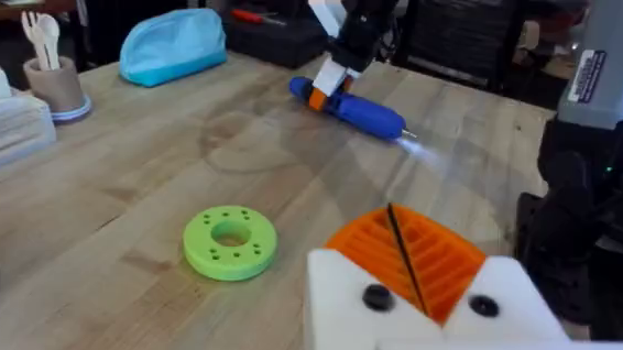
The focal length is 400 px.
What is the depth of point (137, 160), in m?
0.495
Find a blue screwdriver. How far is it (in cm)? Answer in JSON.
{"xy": [365, 115], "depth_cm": 61.7}
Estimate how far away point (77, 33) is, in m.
2.363
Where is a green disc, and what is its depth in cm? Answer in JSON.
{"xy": [229, 232], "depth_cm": 40.3}
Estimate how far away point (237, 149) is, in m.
0.544
